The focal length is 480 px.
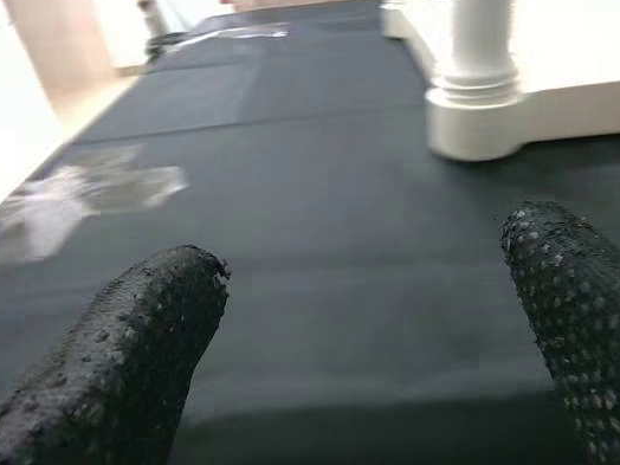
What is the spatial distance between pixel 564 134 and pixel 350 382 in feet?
0.709

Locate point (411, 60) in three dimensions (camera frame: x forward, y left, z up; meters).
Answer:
(0.478, -0.102, 0.174)

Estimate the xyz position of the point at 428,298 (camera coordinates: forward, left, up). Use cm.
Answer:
(18.9, -4.7, -2.6)

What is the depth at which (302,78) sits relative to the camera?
18.68 inches

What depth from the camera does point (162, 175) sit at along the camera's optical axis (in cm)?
32.6

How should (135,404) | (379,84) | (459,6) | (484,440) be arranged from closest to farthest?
(135,404) < (484,440) < (459,6) < (379,84)

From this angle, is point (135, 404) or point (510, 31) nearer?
point (135, 404)

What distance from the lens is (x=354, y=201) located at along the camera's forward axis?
260 mm

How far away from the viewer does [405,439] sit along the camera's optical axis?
146mm

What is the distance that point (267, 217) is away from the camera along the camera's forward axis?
26.0 centimetres

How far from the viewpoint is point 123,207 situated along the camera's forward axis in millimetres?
295

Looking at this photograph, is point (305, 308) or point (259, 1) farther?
point (259, 1)

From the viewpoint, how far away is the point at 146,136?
1.295ft

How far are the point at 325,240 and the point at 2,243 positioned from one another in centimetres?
18.6

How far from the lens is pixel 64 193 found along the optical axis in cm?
32.4

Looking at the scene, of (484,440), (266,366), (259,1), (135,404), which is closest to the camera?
(135,404)

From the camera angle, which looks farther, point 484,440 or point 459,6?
point 459,6

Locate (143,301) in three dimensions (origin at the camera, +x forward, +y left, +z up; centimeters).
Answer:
(7.3, 2.5, -1.0)

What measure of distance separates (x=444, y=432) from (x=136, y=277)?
108mm

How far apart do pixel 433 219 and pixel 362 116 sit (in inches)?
6.20

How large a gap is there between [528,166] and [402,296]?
5.05 inches

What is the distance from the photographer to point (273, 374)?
169 millimetres

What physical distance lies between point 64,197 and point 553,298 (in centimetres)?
31.4
